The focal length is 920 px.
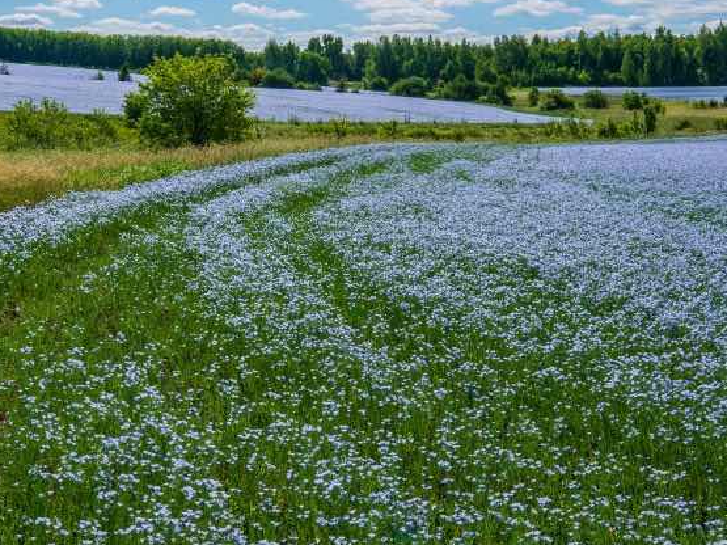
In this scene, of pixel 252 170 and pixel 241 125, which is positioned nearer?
pixel 252 170

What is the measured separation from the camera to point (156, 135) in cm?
4881

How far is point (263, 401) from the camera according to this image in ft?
32.5

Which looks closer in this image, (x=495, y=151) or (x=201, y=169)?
(x=201, y=169)

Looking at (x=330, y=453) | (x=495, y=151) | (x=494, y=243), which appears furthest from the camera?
(x=495, y=151)

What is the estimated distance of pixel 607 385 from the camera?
1036cm

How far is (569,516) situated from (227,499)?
9.20 feet

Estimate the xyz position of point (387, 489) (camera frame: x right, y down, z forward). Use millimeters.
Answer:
(202, 1869, 7999)

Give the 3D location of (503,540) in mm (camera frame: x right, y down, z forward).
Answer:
(1093, 2092, 7273)

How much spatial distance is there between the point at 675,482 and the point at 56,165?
27.0 meters

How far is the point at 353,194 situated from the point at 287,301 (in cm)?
1345

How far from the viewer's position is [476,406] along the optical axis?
1013 centimetres

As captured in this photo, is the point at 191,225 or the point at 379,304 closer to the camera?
the point at 379,304

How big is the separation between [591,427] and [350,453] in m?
2.64

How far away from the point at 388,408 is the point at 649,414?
8.91 feet

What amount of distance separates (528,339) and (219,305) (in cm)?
446

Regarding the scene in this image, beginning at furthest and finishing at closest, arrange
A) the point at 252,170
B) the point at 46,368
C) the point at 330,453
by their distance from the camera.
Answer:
the point at 252,170
the point at 46,368
the point at 330,453

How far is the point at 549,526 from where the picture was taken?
745 centimetres

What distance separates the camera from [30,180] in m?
26.7

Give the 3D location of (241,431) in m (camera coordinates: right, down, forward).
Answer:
(-1.21, 1.58, 9.17)

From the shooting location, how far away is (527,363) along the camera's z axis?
11.3 metres

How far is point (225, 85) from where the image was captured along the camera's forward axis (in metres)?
48.0

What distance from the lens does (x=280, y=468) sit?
8281mm
